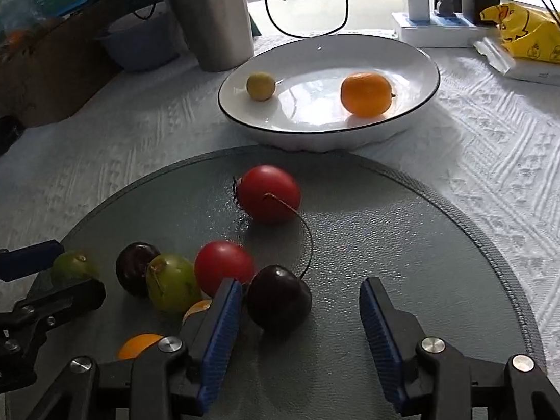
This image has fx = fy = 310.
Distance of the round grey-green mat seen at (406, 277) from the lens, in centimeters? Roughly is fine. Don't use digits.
Fourteen centimetres.
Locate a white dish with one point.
(406, 114)
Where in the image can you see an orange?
(366, 94)
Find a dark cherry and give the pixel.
(279, 298)
